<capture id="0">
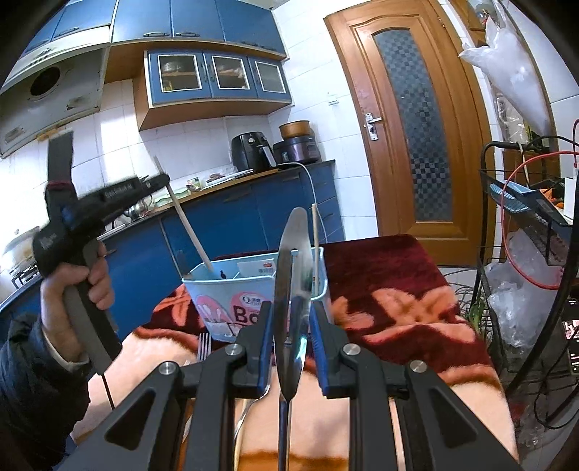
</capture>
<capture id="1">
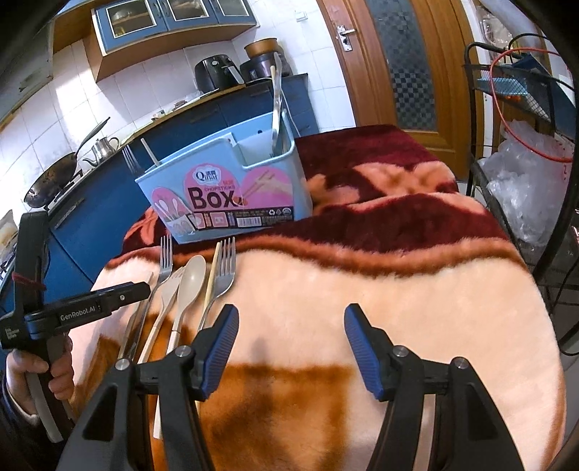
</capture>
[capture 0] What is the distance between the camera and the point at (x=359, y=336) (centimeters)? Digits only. 27.3
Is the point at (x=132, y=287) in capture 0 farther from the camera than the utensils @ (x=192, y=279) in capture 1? Yep.
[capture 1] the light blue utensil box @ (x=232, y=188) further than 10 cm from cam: Yep.
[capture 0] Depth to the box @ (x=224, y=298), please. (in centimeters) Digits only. 26.1
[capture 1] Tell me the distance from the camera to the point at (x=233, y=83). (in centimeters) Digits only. 96.6
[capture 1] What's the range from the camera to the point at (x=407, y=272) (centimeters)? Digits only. 14.0
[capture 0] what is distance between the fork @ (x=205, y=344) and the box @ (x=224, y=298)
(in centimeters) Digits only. 8.8
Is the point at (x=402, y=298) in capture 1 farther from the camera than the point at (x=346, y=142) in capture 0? Nope.
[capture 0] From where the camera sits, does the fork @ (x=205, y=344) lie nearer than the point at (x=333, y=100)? Yep.
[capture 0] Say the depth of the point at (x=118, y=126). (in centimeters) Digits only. 84.6
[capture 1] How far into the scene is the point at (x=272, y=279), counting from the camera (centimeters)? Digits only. 17.4
